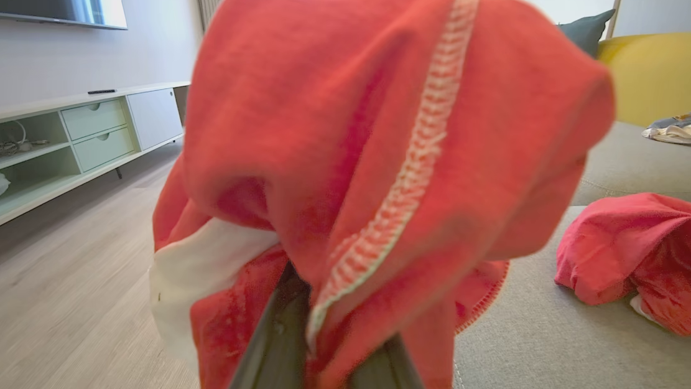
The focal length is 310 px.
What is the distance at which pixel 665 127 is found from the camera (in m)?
0.837

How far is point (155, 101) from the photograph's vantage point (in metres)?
1.767

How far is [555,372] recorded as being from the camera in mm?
258

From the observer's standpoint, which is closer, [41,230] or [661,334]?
[661,334]

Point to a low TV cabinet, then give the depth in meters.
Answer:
(52, 140), 1.197 meters

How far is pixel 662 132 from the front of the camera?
817 millimetres

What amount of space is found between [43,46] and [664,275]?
7.385 feet

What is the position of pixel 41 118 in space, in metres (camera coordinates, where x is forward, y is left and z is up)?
(1.156, 1.258, 0.314)

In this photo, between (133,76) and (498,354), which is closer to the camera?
(498,354)

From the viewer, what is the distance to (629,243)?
0.268 metres

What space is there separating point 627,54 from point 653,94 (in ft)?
0.721

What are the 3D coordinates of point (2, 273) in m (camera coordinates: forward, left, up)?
(0.947, 1.175, -0.274)

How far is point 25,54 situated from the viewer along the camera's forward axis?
4.244 feet

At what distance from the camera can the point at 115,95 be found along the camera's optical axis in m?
1.444

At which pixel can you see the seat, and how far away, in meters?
(550,346), 0.279 meters

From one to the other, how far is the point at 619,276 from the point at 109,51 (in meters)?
2.528

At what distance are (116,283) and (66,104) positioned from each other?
840mm

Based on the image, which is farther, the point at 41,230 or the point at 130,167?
the point at 130,167

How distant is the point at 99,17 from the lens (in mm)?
1637
